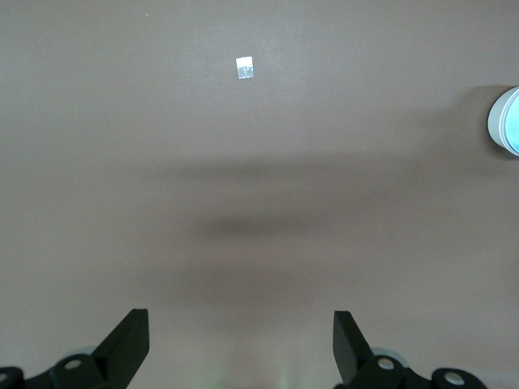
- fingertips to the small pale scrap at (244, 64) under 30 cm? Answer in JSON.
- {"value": false}
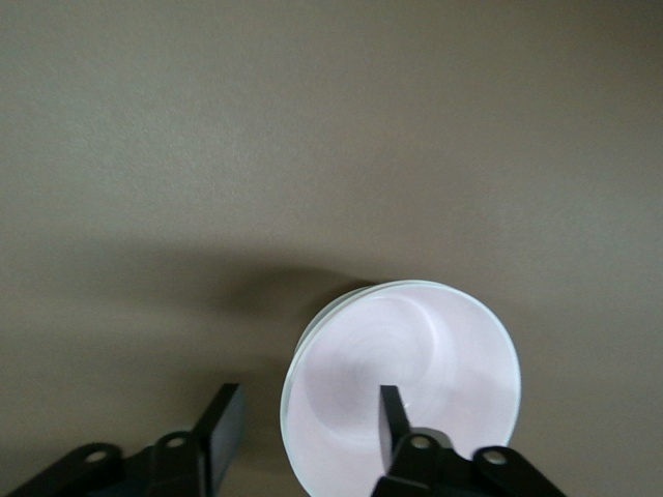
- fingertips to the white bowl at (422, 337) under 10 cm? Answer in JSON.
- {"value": true}
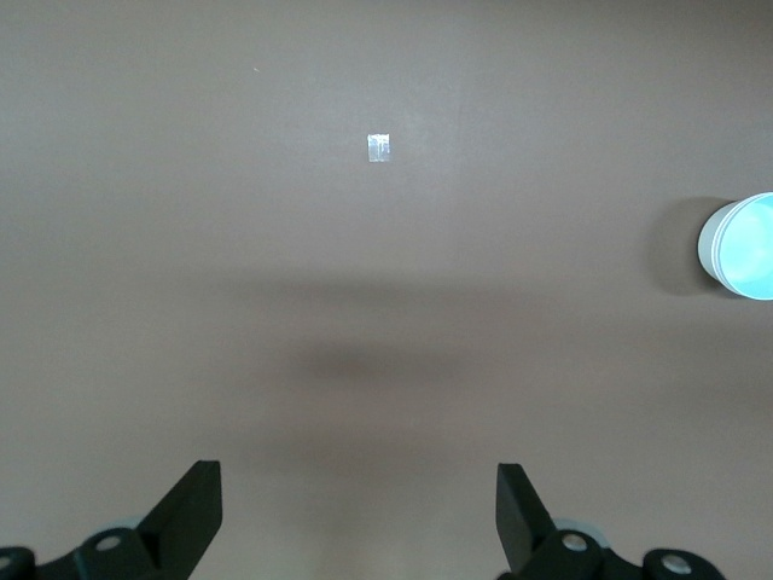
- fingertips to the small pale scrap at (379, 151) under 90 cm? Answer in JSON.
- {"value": true}
